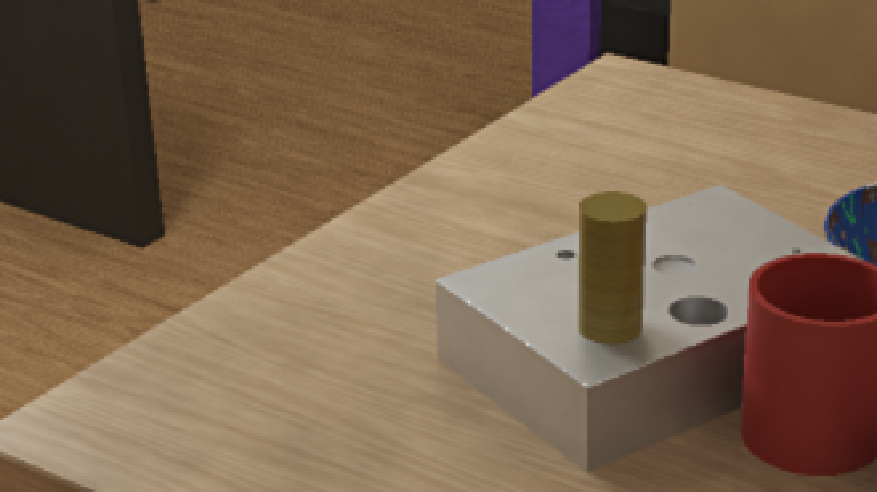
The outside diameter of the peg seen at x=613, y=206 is 3.4cm.
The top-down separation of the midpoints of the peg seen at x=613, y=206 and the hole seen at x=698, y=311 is 5.0cm.
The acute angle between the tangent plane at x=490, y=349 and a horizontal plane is 90 degrees.
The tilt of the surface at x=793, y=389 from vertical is 0 degrees.
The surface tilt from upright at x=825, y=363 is 0 degrees.
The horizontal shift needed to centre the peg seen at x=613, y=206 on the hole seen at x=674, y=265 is 7.8cm.
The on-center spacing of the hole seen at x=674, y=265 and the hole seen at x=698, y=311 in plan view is 5.2cm.
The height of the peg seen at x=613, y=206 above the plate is 6.9cm.
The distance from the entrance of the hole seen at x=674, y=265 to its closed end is 0.3cm.
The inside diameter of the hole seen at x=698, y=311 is 3.2cm.
